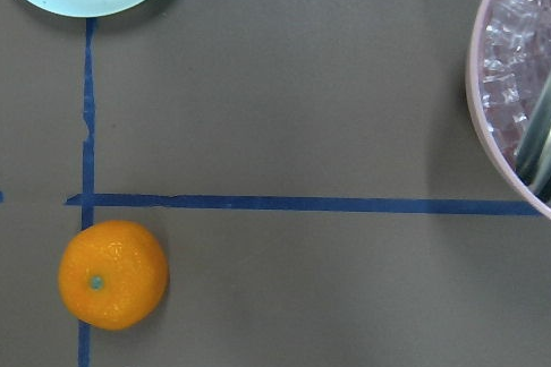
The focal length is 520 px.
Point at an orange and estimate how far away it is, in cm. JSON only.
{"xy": [113, 266], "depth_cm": 34.9}
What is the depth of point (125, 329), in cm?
40.2
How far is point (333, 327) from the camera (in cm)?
37.8
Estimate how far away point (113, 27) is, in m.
0.411
